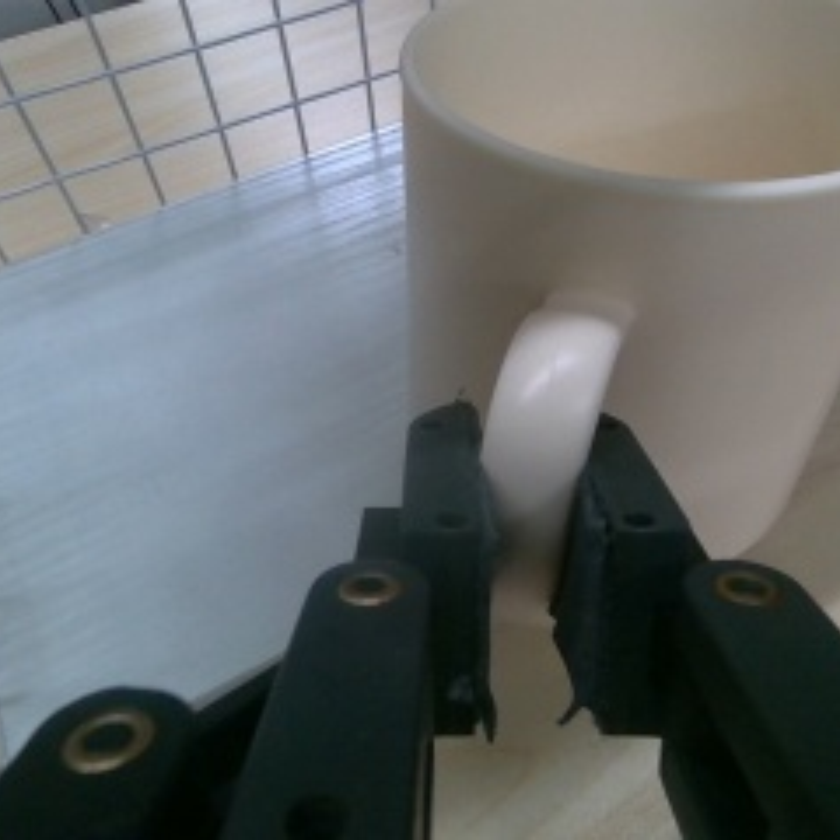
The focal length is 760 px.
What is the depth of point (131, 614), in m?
0.168
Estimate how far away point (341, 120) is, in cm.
28.2
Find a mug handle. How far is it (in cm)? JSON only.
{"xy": [568, 337], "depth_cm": 8.8}
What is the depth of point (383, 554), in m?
0.083
